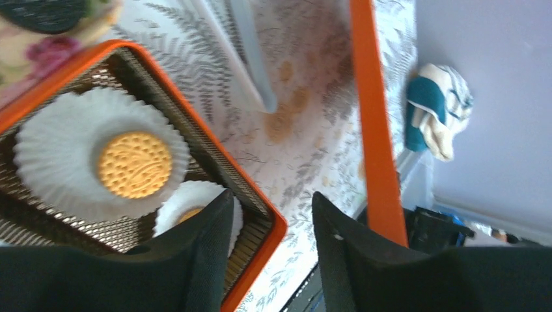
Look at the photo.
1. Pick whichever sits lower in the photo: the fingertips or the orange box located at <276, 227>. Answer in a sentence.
The orange box located at <276, 227> is lower in the photo.
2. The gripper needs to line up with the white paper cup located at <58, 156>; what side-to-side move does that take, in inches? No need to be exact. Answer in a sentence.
The TCP must translate sideways to align with the white paper cup located at <58, 156>, by 5 in left.
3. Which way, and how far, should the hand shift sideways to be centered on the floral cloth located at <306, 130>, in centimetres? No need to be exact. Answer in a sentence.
Measured sideways from the fingers, the position of the floral cloth located at <306, 130> is 4 cm right.
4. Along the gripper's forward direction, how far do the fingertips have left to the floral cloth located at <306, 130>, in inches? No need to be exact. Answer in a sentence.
Looking down the gripper's axis, the fingertips are behind the floral cloth located at <306, 130> by 7 in.
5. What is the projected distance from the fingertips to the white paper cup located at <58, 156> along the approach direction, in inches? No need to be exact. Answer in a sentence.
To be level with the white paper cup located at <58, 156>, the gripper must still advance 1 in.
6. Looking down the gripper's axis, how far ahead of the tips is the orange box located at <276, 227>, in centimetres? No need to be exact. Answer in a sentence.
The forward offset of the orange box located at <276, 227> from the gripper's fingertips along the gripper's axis is 4 cm.
